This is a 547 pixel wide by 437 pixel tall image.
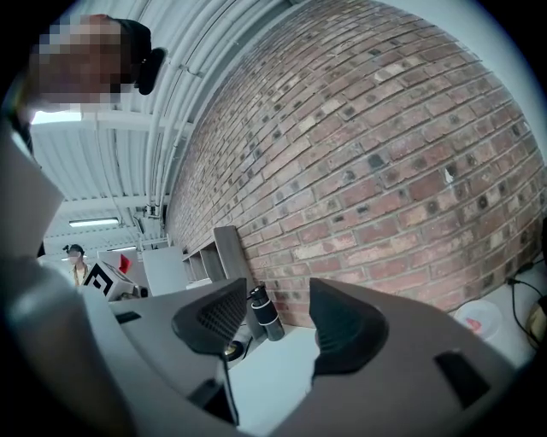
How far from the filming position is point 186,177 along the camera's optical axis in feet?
4.254

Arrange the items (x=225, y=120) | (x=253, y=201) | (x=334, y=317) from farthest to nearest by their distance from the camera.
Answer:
(x=225, y=120)
(x=253, y=201)
(x=334, y=317)

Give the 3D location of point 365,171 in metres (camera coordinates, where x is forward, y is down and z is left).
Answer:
(0.307, -0.131, -0.253)

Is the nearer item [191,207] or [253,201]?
[253,201]

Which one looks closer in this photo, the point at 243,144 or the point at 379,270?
the point at 379,270

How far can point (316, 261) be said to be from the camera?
0.426 metres

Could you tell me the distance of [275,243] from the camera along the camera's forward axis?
0.536 meters

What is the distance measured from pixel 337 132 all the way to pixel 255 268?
0.672m

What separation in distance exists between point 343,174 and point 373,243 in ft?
0.720

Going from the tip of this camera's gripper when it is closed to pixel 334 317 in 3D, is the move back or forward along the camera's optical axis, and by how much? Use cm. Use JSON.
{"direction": "back", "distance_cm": 3.5}

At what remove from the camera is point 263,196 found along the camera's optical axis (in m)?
0.554

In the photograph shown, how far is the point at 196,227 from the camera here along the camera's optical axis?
1.170 m

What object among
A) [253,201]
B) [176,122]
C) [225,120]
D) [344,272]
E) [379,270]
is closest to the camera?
[379,270]

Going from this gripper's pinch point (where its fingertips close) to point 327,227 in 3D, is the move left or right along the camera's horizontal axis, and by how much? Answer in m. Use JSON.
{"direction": "right", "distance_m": 0.176}

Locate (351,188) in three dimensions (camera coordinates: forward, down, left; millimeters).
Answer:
(336, -86, -222)

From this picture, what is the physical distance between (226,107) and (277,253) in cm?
99.1

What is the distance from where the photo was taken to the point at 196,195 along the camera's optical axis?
1.098 m

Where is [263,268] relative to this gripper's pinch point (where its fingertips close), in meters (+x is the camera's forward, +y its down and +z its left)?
(0.494, 0.193, 0.047)

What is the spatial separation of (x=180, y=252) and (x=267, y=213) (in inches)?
60.65

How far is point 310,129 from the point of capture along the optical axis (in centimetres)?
39.0

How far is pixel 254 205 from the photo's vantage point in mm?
595

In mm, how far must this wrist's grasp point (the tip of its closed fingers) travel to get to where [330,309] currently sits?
57

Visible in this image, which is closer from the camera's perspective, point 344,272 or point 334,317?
point 334,317

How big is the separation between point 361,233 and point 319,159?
0.264m

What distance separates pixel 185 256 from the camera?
101.9 centimetres

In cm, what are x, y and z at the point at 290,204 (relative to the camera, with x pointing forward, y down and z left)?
(47.2, -5.0, -5.7)

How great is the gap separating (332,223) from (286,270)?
0.271 meters
